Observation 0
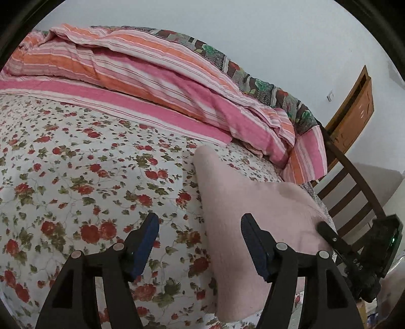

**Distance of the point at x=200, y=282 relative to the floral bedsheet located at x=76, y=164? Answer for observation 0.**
roughly 231 millimeters

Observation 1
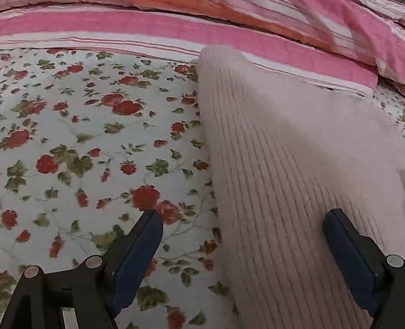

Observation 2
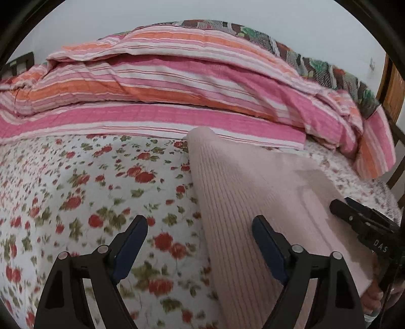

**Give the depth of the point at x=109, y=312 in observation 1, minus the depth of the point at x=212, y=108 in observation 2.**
-282 millimeters

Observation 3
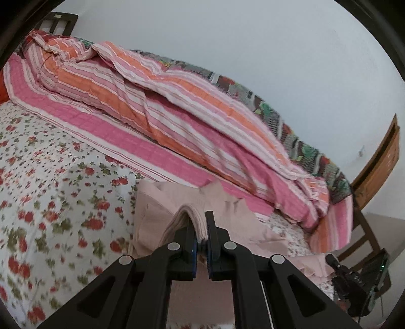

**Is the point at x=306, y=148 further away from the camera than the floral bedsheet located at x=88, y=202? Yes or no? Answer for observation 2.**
yes

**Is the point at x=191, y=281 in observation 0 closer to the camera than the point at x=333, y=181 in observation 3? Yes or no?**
yes

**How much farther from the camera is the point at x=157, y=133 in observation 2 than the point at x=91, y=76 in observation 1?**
46 millimeters

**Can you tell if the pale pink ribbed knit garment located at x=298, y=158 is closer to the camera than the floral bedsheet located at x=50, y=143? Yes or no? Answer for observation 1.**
yes

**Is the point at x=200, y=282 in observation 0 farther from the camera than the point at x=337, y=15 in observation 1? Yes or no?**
no

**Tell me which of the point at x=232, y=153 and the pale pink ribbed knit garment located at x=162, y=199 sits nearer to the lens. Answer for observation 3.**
the pale pink ribbed knit garment located at x=162, y=199

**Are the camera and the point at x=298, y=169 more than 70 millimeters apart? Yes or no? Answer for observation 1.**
yes

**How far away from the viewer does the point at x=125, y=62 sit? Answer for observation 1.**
roughly 255 millimeters

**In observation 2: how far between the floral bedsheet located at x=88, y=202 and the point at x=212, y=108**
roughly 313 millimeters

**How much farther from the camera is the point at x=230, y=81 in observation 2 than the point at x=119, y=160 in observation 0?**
50 millimeters

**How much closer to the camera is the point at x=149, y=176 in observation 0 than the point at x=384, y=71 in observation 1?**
85 millimeters

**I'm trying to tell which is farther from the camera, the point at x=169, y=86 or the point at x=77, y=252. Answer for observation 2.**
the point at x=169, y=86

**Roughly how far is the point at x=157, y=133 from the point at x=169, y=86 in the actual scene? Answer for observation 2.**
roughly 108 millimeters

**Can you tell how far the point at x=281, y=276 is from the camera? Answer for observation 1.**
roughly 97 millimeters

